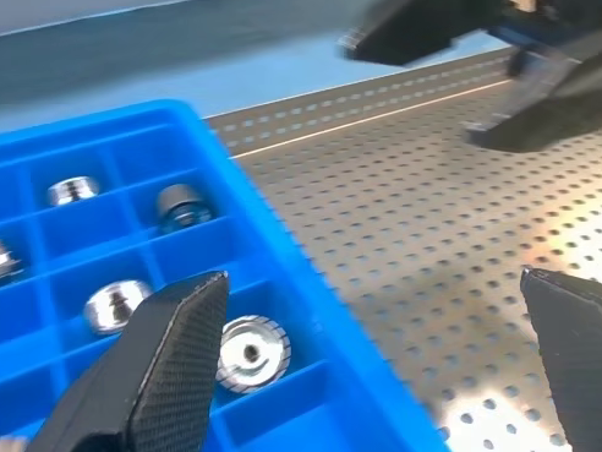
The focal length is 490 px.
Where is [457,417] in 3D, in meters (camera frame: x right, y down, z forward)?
(0.077, 0.094, 0.228)

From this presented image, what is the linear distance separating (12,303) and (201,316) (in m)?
0.208

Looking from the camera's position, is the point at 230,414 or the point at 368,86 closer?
the point at 230,414

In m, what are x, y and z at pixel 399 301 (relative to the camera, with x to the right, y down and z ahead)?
(0.059, 0.045, 0.282)

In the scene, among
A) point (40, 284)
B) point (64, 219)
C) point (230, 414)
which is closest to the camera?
point (230, 414)

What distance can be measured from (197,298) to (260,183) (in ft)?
0.962

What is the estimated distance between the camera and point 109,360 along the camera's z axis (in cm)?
7.0

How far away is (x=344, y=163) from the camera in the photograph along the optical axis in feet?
1.308

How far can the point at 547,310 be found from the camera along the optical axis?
9.1 centimetres

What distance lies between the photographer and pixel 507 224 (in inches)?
13.21

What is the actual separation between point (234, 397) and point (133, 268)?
0.096 metres

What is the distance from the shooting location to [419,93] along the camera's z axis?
1.515 feet

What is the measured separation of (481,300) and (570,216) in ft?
0.397

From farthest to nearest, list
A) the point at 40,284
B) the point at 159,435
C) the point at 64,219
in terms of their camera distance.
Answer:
1. the point at 64,219
2. the point at 40,284
3. the point at 159,435

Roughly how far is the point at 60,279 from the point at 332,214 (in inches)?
7.01

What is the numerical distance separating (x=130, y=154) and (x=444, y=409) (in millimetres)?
266

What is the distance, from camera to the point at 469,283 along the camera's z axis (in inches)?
11.54

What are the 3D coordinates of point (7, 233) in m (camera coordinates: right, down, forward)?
(-0.171, 0.005, 0.285)

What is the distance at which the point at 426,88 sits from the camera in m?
0.461

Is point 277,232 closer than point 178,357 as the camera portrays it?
No

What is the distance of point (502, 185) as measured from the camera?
1.219ft

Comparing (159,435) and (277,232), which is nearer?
(159,435)

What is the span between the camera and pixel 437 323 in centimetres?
26.9
